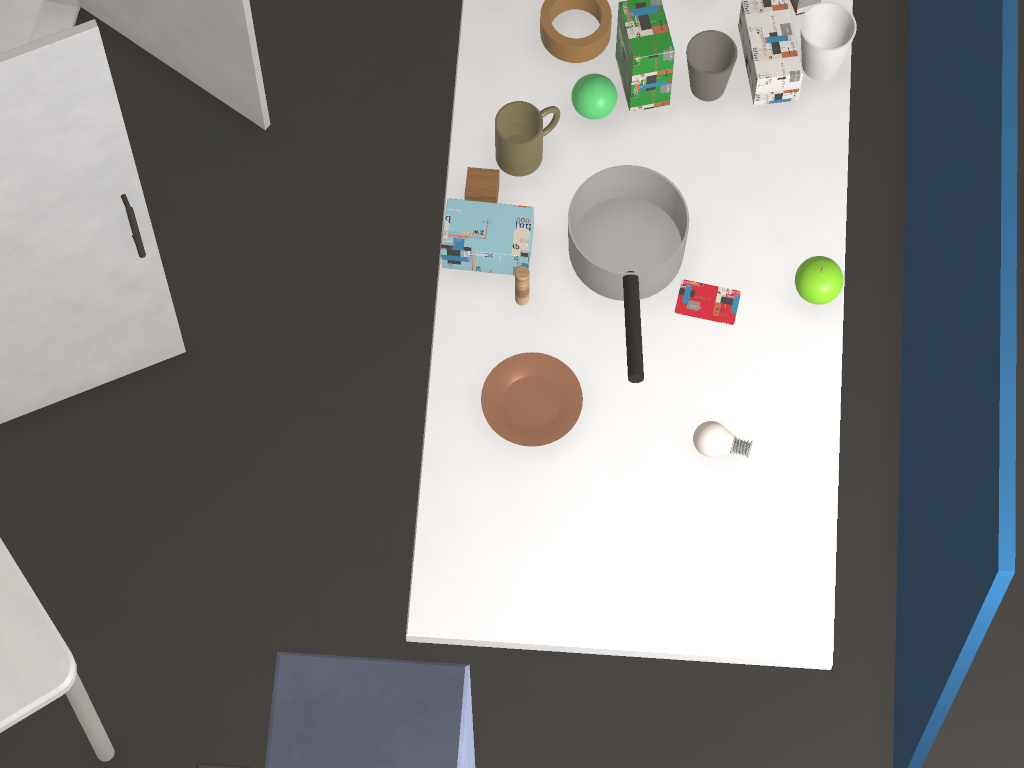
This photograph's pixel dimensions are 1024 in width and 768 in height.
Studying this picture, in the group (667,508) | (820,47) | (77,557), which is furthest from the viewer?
(77,557)

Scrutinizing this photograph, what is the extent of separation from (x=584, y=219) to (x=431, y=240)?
29.37 inches

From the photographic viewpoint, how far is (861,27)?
503.4 cm

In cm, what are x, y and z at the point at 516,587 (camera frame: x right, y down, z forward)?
(0.6, 27.7, 396.4)

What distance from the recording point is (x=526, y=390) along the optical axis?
4.072 metres

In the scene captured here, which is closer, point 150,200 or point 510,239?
point 510,239

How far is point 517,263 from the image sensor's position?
4.105 meters

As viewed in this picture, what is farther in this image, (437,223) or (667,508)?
(437,223)

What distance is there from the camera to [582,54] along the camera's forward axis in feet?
13.956

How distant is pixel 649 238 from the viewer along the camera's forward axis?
4161 millimetres

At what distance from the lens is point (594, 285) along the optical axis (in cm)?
411.3

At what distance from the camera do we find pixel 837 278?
4081 millimetres

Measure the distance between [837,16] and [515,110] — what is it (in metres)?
0.488

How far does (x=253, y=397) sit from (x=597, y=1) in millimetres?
948

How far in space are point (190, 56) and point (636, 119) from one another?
994mm

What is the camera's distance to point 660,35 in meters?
4.110

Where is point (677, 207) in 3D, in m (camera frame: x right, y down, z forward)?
(0.234, -0.250, 4.124)

